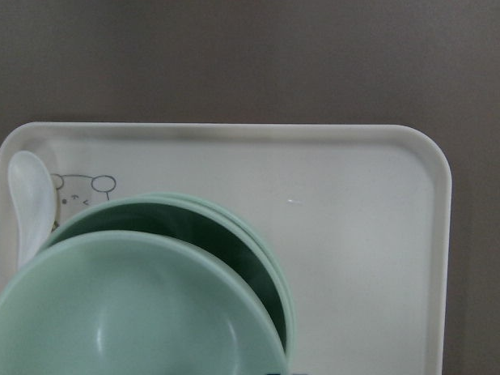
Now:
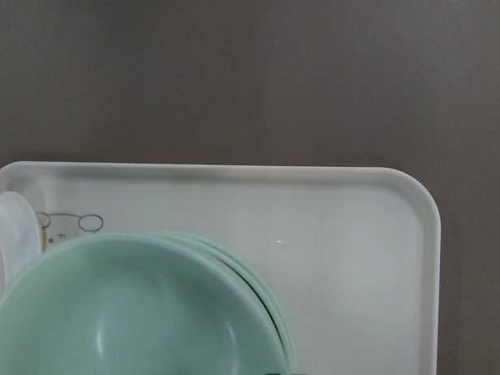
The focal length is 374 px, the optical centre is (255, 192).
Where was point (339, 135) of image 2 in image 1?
[351, 94]
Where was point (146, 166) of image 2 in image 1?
[157, 126]
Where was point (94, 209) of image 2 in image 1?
[106, 170]
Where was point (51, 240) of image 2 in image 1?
[64, 201]
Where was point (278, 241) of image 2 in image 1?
[289, 201]
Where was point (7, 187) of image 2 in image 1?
[21, 148]
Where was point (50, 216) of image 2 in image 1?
[63, 178]
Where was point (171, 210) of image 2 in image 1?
[182, 170]
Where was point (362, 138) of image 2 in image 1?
[374, 97]
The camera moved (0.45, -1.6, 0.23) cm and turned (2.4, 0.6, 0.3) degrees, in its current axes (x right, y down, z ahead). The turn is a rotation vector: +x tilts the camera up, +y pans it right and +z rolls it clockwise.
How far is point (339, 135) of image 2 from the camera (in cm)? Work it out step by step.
Same point in image 1: (351, 94)
Lens distortion: small
Corrected for the turn = (351, 94) rotated by (-2.4, -0.6, -0.3) degrees = (345, 110)
Parallax in y = 110 - 135 = -25 px
Pixels from centre = 110 - 192 = -82 px
Depth = (focal length * move down - pixels from centre * move ahead) / parallax = (374 * (-1.6) - (-82) * 0.23) / (-25) = (-598.4 - (-18.86)) / (-25) = -579.54 / (-25) = 23.2 cm
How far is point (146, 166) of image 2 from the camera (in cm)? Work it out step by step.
Same point in image 1: (157, 126)
Lens distortion: small
Corrected for the turn = (157, 126) rotated by (-2.4, -0.6, -0.3) degrees = (153, 142)
Parallax in y = 142 - 166 = -24 px
Pixels from centre = 142 - 192 = -50 px
Depth = (focal length * move down - pixels from centre * move ahead) / parallax = (374 * (-1.6) - (-50) * 0.23) / (-24) = (-598.4 - (-11.5)) / (-24) = -586.9 / (-24) = 24.5 cm
